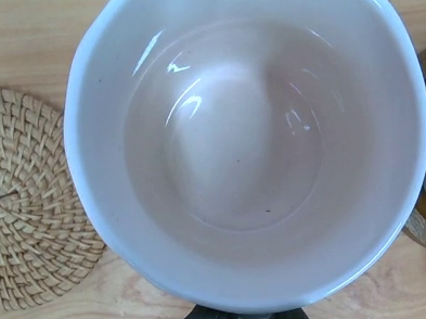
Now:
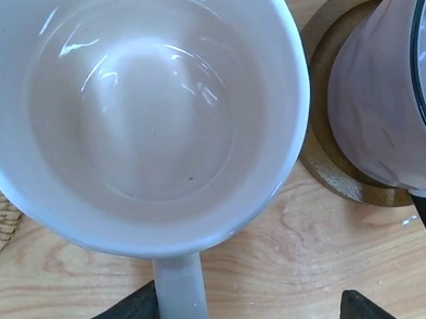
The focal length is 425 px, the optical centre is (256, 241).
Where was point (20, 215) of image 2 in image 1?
[104, 245]
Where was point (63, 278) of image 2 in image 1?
[139, 307]
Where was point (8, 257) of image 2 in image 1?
[89, 283]
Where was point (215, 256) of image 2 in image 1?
hidden
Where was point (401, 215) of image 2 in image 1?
out of view
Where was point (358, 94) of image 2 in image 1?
out of view
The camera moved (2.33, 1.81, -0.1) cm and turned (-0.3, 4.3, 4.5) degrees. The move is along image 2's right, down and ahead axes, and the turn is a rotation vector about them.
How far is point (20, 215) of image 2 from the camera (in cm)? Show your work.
Match in image 1: (104, 245)
Lens distortion: small
With the camera's turn undone = (104, 245) rotated by (0.3, -4.3, -4.5) degrees = (68, 256)
Shift in x = 68 − 20 = 48 px
Pixels from centre = 68 − 256 = -188 px
Depth = (focal length × move right − pixels from centre × move ahead) / shift = (425 × 2.33 − (-188) × (-0.1)) / 48 = (990.25 − 18.8) / 48 = 971.45 / 48 = 20.2 cm
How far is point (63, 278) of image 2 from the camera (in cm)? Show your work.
Match in image 1: (139, 307)
Lens distortion: small
With the camera's turn undone = (139, 307) rotated by (0.3, -4.3, -4.5) degrees = (110, 317)
Shift in x = 110 − 63 = 47 px
Pixels from centre = 110 − 256 = -146 px
Depth = (focal length × move right − pixels from centre × move ahead) / shift = (425 × 2.33 − (-146) × (-0.1)) / 47 = (990.25 − 14.6) / 47 = 975.65 / 47 = 20.8 cm
